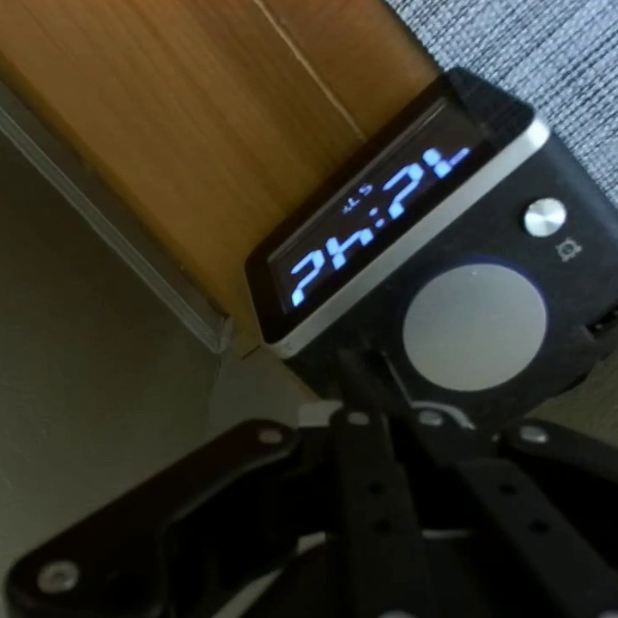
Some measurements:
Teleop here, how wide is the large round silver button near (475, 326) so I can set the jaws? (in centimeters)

I'd say 3.9 centimeters.

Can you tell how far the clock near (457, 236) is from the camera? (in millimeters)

The depth is 170 millimeters.

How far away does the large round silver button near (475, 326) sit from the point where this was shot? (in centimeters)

That's 17.7 centimeters.

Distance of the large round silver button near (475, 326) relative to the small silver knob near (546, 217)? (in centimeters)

Best guess: 3.4 centimeters.

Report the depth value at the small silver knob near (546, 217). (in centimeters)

Around 16.6 centimeters.

